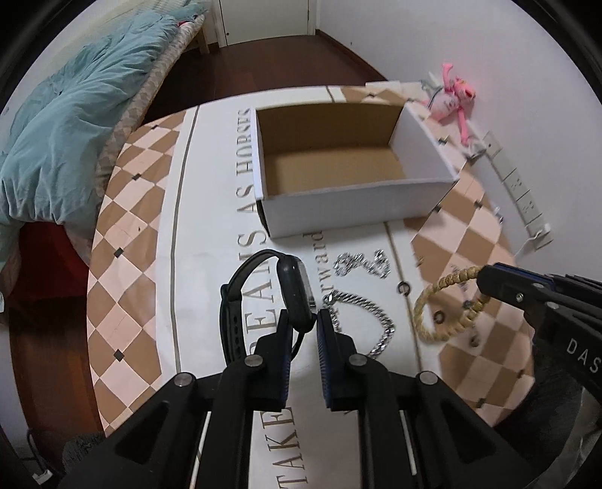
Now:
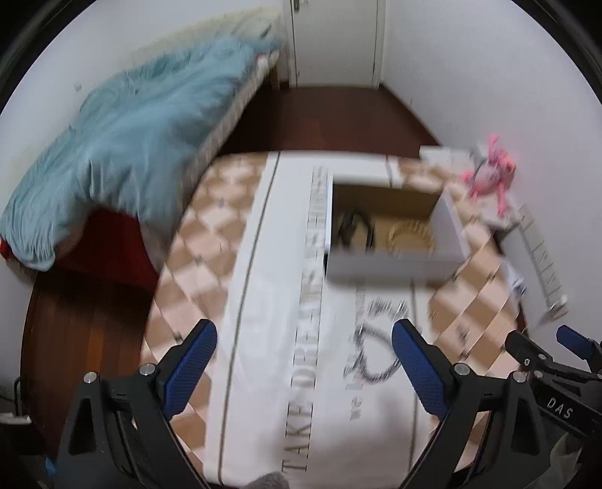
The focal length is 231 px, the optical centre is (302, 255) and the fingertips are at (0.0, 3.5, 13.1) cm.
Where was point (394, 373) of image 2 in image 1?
[389, 342]
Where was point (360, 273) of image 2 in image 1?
[313, 222]
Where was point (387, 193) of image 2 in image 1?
[329, 114]
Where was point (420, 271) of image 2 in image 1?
[393, 208]
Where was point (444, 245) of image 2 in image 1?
[419, 167]
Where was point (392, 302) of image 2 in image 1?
[365, 254]
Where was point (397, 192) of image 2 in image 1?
[342, 108]
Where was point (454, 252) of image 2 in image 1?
[436, 171]
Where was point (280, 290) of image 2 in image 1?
[215, 265]
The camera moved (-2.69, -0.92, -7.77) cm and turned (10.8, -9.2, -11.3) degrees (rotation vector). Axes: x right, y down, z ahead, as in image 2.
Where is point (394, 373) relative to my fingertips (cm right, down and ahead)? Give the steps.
In image 1: (389, 342)
Lens distortion: too large to triangulate
Depth ~ 23.2 cm
Right of the camera ~ 10.9 cm
Down from the camera ~ 13.9 cm
From the fingertips = (right, down, depth) - fingertips = (10.9, 13.9, 23.2) - (0.0, 3.5, 13.1) = (10.9, 10.4, 10.1) cm
Is that point where the fingertips would close? no
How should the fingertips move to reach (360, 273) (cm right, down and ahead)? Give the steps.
In image 1: (313, 222)
Lens distortion: small
Corrected for the turn = (313, 222) rotated by (-10.8, 9.2, 11.3) degrees = (352, 272)
Disparity in x = 352 - 360 = -8 px, too small to triangulate
Depth ~ 28.0 cm
Right of the camera ~ 7.2 cm
Down from the camera ~ 2.3 cm
From the fingertips = (right, down, depth) - fingertips = (7.2, 2.3, 28.0) - (0.0, 3.5, 13.1) = (7.2, -1.2, 14.9) cm
Is that point where the fingertips would close? no
